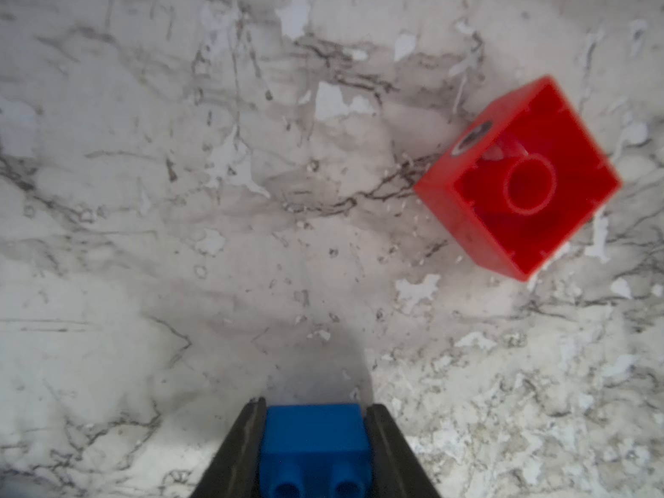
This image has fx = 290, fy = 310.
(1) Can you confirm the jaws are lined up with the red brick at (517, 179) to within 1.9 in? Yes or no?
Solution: no
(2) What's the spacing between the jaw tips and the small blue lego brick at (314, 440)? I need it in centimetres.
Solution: ~1.4 cm
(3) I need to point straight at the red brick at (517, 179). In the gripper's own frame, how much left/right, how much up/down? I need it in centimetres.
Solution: right by 5.3 cm and up by 7.1 cm
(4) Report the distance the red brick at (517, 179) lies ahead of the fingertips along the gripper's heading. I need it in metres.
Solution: ~0.011 m
